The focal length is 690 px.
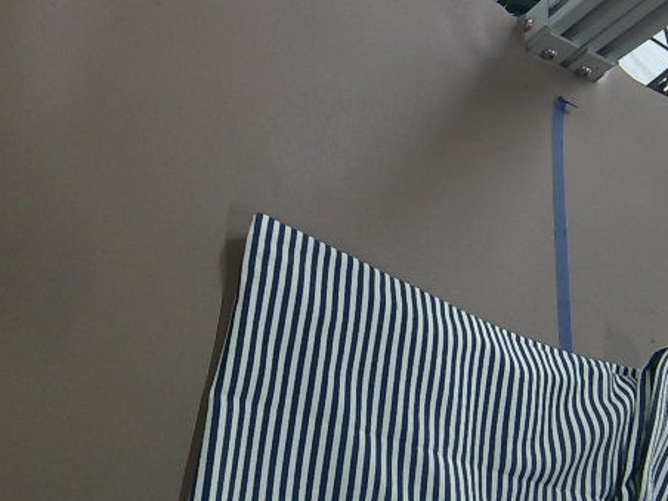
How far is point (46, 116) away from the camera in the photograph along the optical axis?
310 millimetres

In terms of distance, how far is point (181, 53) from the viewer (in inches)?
14.01

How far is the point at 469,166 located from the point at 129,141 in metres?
0.207

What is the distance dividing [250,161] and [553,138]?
22.7 cm

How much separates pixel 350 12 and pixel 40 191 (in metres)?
0.226

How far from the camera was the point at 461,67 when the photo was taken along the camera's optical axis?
0.454 meters

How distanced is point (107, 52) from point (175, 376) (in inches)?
6.47

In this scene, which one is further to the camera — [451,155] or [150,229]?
[451,155]

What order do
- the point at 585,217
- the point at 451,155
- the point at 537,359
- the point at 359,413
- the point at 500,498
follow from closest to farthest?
the point at 359,413 < the point at 500,498 < the point at 537,359 < the point at 451,155 < the point at 585,217

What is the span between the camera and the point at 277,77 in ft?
1.249

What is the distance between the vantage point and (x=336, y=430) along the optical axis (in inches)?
12.74

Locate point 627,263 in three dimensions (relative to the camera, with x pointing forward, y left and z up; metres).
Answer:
(0.463, -0.192, -0.008)

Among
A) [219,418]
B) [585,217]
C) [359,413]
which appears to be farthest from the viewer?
[585,217]

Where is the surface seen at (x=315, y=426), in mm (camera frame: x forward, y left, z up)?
(320, 9, -81)

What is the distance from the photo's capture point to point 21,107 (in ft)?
1.002

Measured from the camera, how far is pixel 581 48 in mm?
477

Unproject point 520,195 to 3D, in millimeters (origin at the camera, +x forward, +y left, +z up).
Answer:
(438, -117, 35)

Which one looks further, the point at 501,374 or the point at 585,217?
the point at 585,217

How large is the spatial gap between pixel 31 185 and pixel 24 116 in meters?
0.035

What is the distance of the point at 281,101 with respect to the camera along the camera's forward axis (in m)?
0.377

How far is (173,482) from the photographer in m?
0.283

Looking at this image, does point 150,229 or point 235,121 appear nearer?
point 150,229

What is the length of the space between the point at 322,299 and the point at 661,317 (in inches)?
9.85
